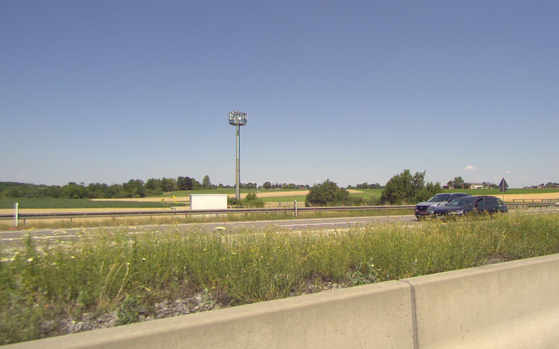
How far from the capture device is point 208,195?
25025mm

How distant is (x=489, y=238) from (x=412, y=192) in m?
57.9

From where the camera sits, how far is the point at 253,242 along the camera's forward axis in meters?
4.02

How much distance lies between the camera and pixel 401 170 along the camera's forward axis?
61721 mm

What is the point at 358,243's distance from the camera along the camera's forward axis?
12.6 ft

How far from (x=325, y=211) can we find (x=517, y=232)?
68.9 ft

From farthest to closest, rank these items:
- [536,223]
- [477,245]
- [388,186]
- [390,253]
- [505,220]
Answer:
[388,186]
[505,220]
[536,223]
[477,245]
[390,253]

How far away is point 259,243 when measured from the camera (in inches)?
142

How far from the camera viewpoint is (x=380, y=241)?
3727 millimetres

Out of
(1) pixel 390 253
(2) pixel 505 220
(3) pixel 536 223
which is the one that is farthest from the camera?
(2) pixel 505 220

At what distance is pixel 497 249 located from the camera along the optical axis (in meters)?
4.85

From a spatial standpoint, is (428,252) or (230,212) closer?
(428,252)

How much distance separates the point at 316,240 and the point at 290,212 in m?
21.2

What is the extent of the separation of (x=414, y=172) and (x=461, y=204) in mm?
44189

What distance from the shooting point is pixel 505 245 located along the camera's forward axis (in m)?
5.20

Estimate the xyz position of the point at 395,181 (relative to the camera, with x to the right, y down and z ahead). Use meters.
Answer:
(20.03, 1.09, 59.44)

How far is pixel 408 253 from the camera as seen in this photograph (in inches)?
136

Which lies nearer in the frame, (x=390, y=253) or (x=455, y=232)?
(x=390, y=253)

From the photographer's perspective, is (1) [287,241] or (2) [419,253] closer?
(2) [419,253]

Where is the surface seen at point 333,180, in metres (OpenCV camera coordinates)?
(11.87, 1.26, 76.94)

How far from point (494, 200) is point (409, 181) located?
55629 millimetres

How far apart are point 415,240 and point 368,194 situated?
67322 millimetres

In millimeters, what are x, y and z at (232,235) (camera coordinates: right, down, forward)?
(-502, 634, 3839)
